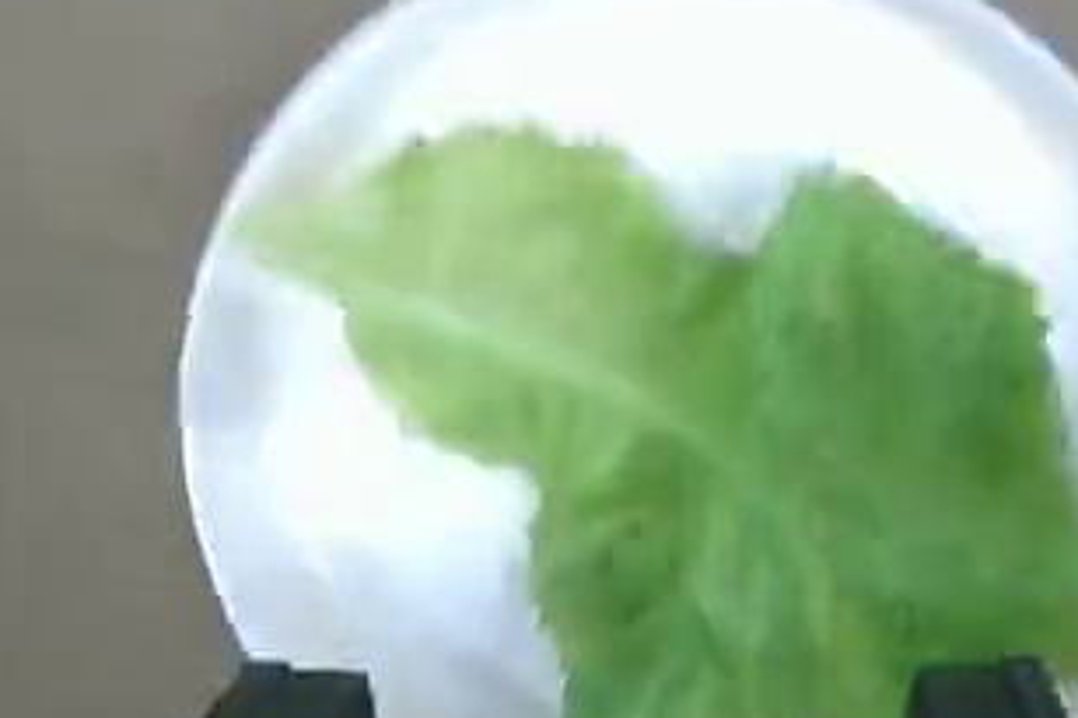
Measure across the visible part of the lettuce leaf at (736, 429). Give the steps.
Real size ≈ 10.2 cm
Edges: (533, 548), (1005, 274)
Size in the image = √((1005 − 533)² + (548 − 274)²) = 546 px
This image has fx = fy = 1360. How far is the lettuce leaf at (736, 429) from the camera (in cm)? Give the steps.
Depth = focal length × real size ÷ size in the image = 1360 × 10.2 ÷ 546 = 25.4 cm
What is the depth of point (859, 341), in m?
0.25
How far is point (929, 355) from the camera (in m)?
0.25
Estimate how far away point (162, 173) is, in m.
0.26
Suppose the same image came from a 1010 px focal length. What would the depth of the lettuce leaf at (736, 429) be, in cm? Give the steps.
Depth = focal length × real size ÷ size in the image = 1010 × 10.2 ÷ 546 = 18.9 cm
